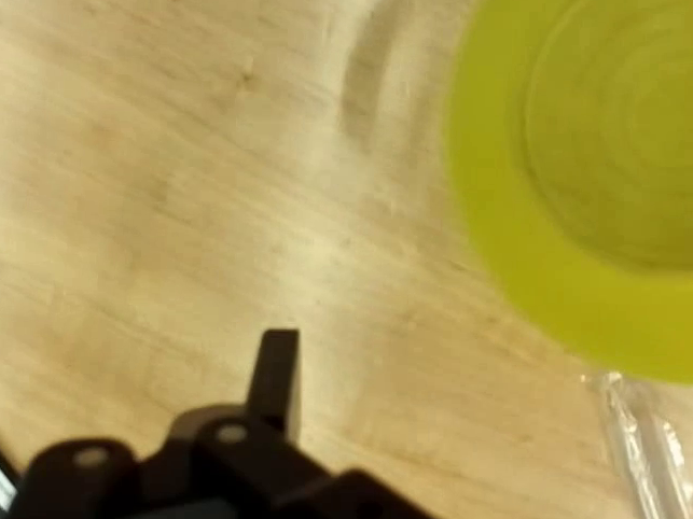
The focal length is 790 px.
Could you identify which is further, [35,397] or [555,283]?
[35,397]

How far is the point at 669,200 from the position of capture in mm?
225

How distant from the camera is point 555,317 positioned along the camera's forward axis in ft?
0.770

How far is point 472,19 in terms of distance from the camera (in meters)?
0.223

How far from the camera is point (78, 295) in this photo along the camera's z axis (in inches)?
10.76

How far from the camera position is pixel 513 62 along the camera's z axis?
22.4 cm

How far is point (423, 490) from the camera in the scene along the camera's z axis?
263 mm

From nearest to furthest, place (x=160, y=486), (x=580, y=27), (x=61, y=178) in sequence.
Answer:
(x=160, y=486), (x=580, y=27), (x=61, y=178)

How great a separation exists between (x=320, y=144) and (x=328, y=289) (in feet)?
0.151

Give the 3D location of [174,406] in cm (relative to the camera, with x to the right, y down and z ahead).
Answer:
(-6.0, 5.1, 27.6)

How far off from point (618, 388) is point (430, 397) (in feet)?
0.191

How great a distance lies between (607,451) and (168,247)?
0.511 ft

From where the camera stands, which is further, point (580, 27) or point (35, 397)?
point (35, 397)

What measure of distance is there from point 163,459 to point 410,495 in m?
0.164

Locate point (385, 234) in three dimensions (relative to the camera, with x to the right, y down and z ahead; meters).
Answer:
(0.012, -0.008, 0.247)

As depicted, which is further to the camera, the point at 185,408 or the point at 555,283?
the point at 185,408

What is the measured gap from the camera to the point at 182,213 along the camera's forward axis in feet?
0.852

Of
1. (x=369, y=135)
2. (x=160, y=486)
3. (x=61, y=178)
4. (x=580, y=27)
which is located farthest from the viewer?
(x=61, y=178)

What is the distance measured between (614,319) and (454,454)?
68 millimetres

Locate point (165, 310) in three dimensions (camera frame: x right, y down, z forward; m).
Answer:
(-0.061, 0.017, 0.267)

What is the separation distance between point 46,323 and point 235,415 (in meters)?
0.183

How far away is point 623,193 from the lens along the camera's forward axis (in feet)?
0.748

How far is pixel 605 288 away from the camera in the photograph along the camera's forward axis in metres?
0.232
